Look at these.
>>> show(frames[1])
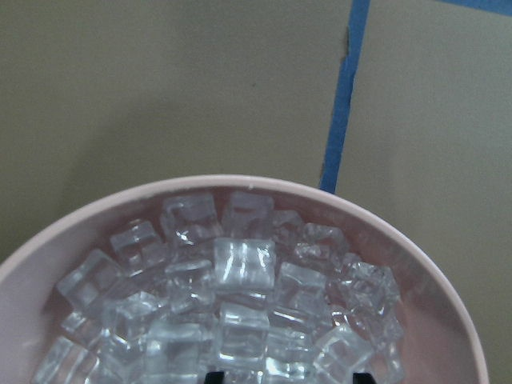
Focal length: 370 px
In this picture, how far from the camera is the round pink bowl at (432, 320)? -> Around 5.9 in.
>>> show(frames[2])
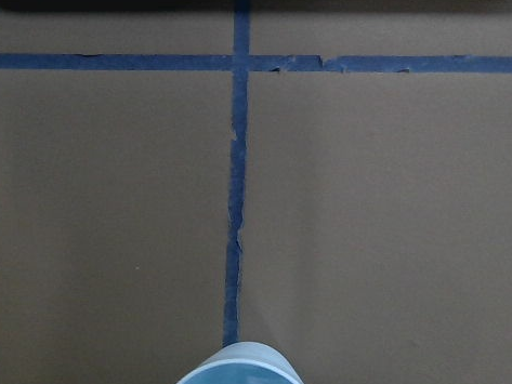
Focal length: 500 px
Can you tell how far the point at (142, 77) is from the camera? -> 11.9 in or so.
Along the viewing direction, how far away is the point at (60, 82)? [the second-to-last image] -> I'd say 7.9 in.
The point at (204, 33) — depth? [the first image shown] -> Roughly 8.0 in.
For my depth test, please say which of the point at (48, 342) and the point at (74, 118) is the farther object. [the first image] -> It would be the point at (74, 118).
